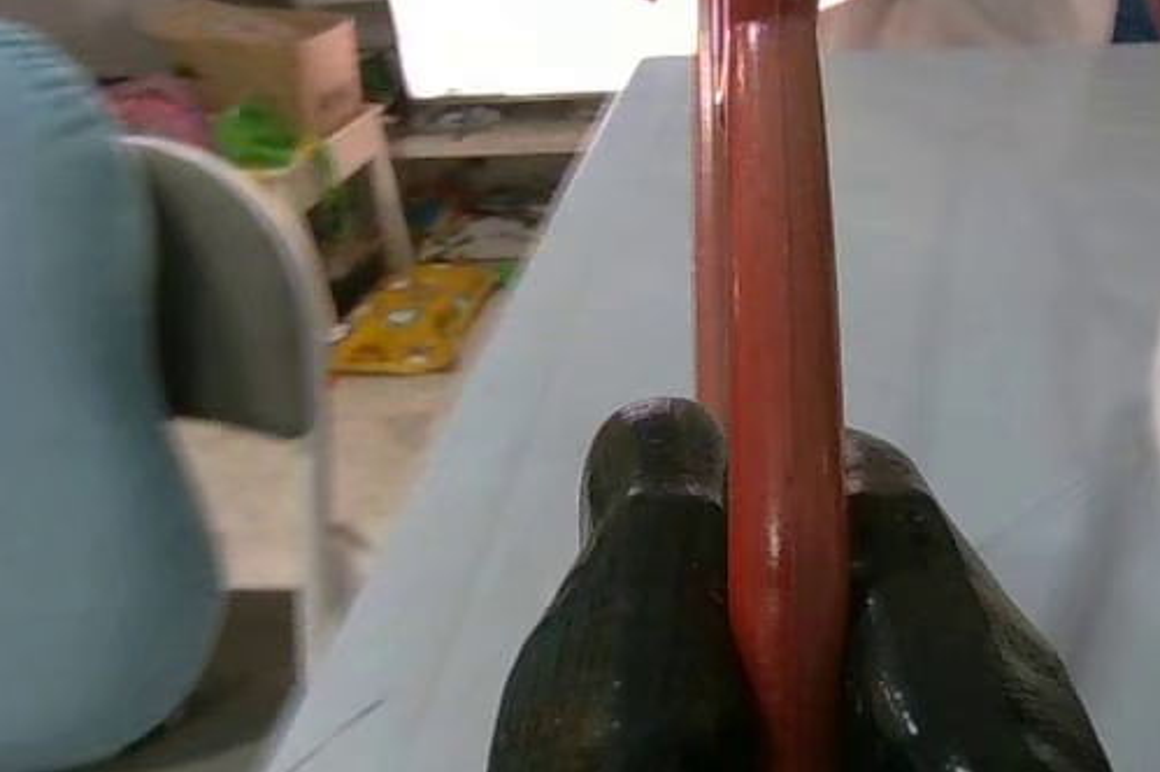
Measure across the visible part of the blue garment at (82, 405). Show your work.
Actual span ≈ 43.5 cm
Edge pixels: (82, 77), (82, 763)
Apparent span = 763 - 77 = 686 px
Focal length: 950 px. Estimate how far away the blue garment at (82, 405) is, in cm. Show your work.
Depth = focal length * actual span / apparent span = 950 * 43.5 / 686 = 60.2 cm
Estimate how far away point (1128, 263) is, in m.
0.405
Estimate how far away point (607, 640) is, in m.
0.060
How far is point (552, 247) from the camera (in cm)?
46.5
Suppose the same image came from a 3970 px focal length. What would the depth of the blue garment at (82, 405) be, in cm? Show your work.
Depth = focal length * actual span / apparent span = 3970 * 43.5 / 686 = 251.7 cm
